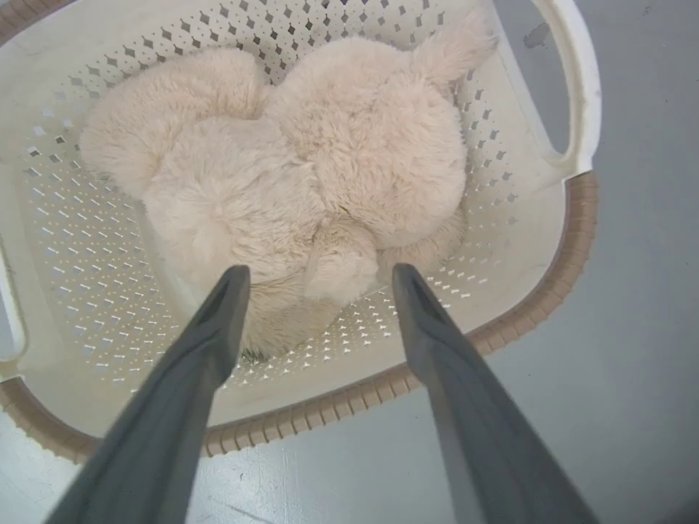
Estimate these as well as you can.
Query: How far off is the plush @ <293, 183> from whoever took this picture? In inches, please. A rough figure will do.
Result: approx. 8 inches
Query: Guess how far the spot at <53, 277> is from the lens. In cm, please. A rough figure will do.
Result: approx. 20 centimetres
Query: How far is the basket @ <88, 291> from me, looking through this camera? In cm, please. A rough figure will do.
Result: approx. 22 centimetres
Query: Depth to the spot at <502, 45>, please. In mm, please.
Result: approx. 192 millimetres
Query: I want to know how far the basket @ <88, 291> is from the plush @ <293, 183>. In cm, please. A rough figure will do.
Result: approx. 15 centimetres
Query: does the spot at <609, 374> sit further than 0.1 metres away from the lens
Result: yes
